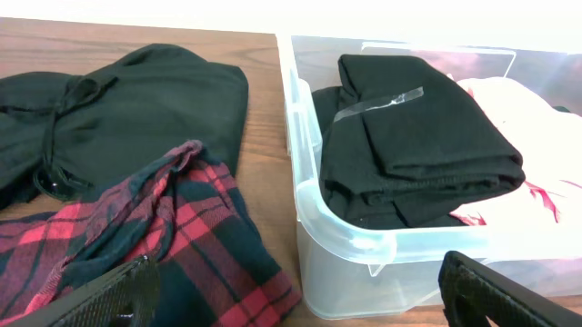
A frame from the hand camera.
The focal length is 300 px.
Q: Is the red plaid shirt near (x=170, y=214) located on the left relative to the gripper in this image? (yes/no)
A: Yes
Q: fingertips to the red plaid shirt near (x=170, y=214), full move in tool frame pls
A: Left by 3.1 inches / down by 1.7 inches / forward by 3.4 inches
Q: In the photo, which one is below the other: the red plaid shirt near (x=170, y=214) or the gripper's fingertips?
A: The gripper's fingertips
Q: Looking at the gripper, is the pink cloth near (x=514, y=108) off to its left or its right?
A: Right
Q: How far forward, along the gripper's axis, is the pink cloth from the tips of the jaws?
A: 8.5 inches
